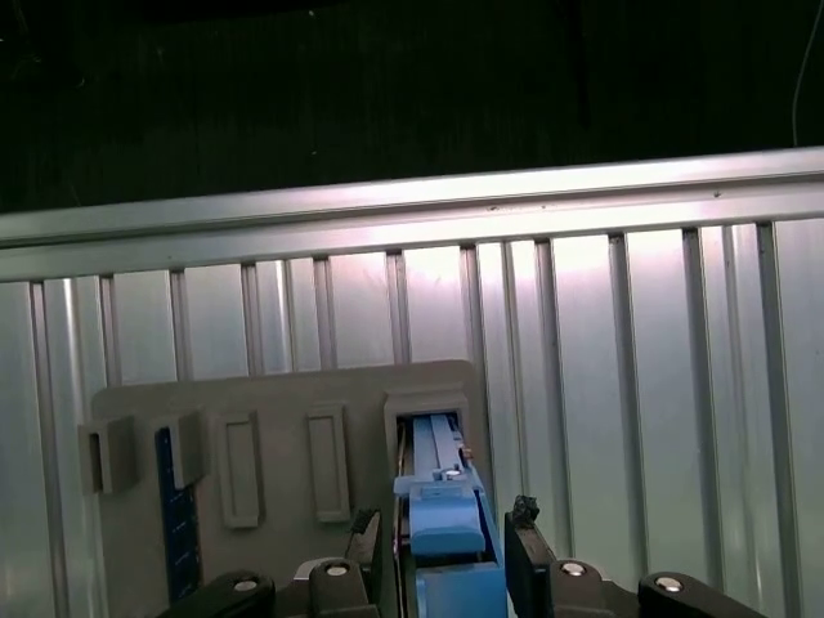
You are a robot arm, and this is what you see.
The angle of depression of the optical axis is 89°.
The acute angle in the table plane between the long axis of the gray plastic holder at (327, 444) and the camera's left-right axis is 86°.
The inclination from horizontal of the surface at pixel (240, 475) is 4°.
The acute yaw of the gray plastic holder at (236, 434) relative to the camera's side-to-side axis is 85°.
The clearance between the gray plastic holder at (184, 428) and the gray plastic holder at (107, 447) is 2.2 centimetres.
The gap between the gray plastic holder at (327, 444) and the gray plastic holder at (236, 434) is 2.6 centimetres.
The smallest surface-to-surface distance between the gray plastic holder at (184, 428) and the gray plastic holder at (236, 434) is 0.9 centimetres.
